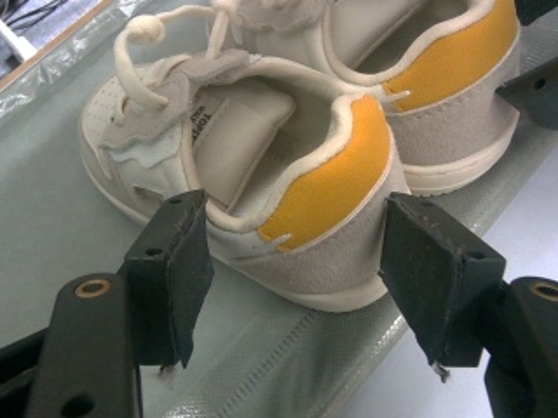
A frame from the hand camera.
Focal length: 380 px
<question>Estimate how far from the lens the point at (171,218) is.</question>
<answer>8.4 cm</answer>
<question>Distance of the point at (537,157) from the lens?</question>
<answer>15.8 cm</answer>
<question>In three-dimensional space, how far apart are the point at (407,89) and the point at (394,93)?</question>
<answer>0.3 cm</answer>
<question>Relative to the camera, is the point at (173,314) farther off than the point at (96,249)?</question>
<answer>no</answer>
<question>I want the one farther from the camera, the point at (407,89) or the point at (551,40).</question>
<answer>the point at (551,40)</answer>
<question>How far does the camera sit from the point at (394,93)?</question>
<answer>10.0 cm</answer>
